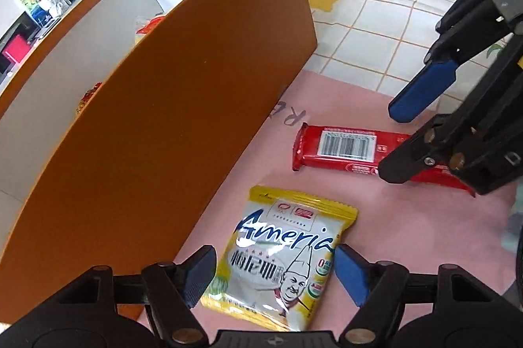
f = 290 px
Operator: Tell me the width of the small yellow packet at pixel 274,263 in the real world.
[A] 56 mm
[B] 85 mm
[C] 36 mm
Robot: A
Operator: Between the small yellow packet at pixel 274,263 and the pink sheet at pixel 417,226, what's the distance?
[A] 81 mm
[B] 138 mm
Robot: A
